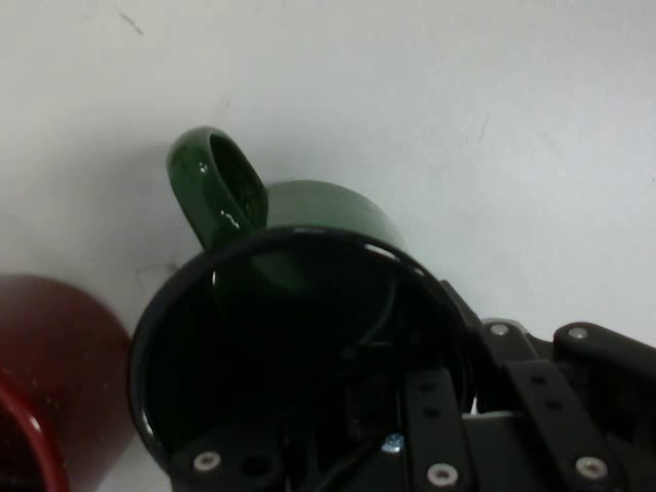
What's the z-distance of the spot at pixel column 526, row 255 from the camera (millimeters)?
233
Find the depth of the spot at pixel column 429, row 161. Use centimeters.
22.8
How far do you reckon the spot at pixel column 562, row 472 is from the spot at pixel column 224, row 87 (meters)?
0.176
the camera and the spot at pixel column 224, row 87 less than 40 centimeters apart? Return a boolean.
true
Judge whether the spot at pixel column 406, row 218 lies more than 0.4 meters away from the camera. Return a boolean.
false
